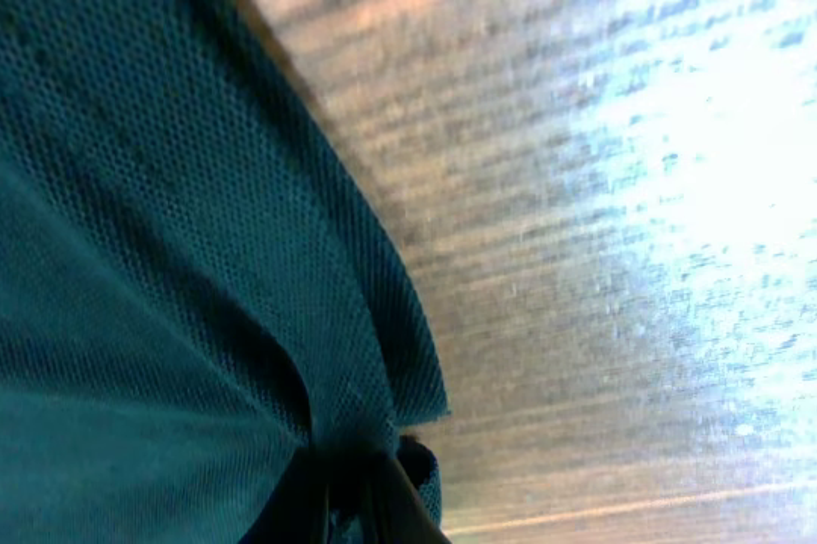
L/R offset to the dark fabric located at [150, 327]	31 mm to the left
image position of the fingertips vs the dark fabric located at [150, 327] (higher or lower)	lower
